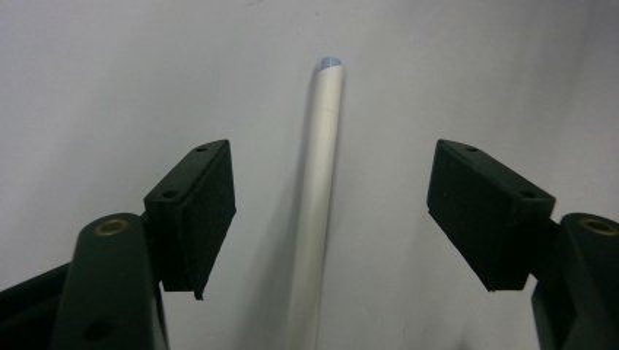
How much distance lies between the spot at pixel (362, 47) and the white tube at (317, 212), point to point (millimeters)?

About 92 mm

